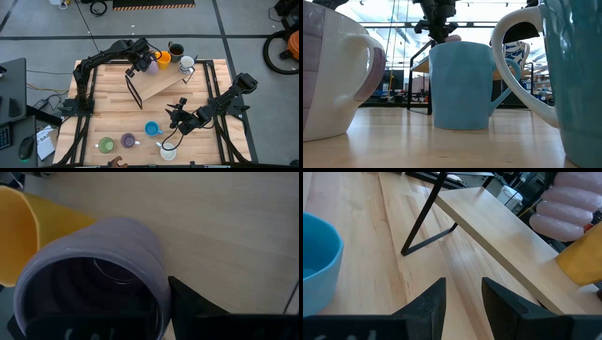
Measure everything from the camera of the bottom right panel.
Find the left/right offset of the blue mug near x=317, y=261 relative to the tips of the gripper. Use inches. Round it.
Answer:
left by 7
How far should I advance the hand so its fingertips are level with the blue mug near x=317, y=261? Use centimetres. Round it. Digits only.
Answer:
8
